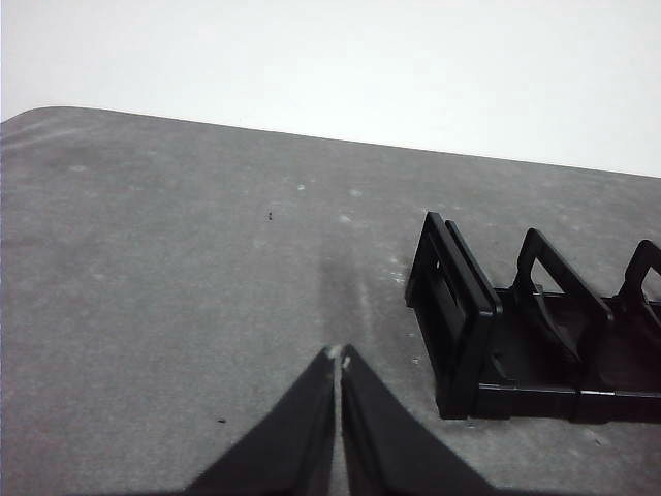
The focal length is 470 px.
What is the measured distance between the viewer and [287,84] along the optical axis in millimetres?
689

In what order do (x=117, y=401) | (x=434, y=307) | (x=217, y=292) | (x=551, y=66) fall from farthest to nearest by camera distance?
(x=551, y=66)
(x=217, y=292)
(x=434, y=307)
(x=117, y=401)

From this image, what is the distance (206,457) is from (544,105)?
693 millimetres

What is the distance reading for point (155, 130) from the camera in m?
0.652

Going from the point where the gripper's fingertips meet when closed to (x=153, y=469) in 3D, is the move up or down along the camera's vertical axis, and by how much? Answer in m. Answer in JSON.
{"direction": "down", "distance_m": 0.077}

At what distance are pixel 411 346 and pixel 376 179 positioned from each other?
1.044 ft

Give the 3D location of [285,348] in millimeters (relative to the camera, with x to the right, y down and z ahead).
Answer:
(-35, 67, 313)

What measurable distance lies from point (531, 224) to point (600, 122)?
0.310m

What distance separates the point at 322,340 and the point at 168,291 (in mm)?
121

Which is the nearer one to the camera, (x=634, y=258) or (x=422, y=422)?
(x=422, y=422)

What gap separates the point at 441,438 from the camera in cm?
26.7

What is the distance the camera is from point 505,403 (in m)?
0.281

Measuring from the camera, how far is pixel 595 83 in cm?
70.3

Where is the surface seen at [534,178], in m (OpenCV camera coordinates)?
(0.291, -0.105, 0.700)

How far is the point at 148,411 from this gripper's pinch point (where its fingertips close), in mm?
179

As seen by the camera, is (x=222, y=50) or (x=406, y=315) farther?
(x=222, y=50)

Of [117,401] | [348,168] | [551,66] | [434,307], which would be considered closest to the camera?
[117,401]

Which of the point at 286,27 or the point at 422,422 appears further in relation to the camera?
the point at 286,27

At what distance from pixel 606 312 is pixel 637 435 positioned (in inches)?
3.64

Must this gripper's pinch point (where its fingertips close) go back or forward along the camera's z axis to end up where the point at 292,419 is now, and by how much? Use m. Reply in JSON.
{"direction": "back", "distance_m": 0.037}

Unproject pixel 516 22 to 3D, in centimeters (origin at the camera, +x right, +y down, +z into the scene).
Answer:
(24.8, -31.5, 65.6)

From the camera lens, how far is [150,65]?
2.198ft

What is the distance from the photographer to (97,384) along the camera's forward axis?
26.7cm

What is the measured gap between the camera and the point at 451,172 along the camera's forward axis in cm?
67.4

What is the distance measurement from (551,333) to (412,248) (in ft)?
0.529

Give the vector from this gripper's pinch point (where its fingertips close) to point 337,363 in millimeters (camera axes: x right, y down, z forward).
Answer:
(-2, 46, 186)

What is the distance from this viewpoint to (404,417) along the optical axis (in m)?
0.086
